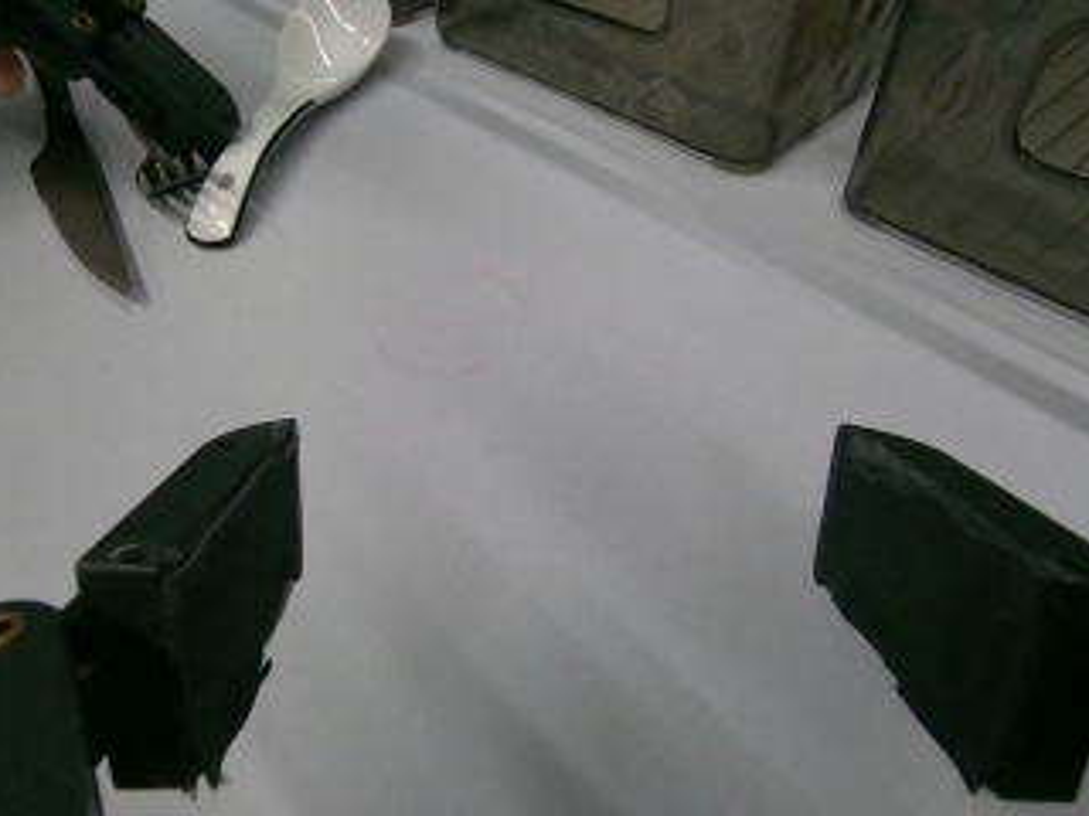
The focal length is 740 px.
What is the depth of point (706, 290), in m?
0.190
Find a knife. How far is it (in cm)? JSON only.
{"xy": [69, 178], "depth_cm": 25.5}
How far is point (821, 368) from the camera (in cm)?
17.0
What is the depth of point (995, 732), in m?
0.067
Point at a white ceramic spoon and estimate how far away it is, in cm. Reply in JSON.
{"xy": [314, 59], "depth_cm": 27.8}
